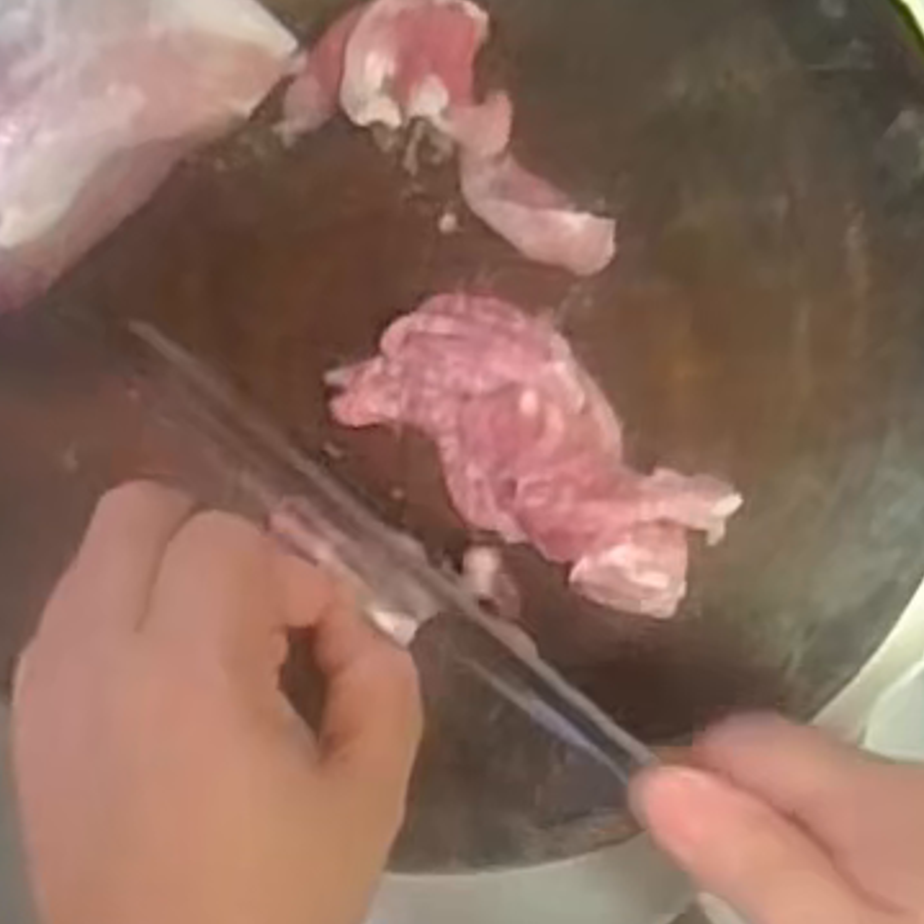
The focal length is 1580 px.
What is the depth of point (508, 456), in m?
0.386
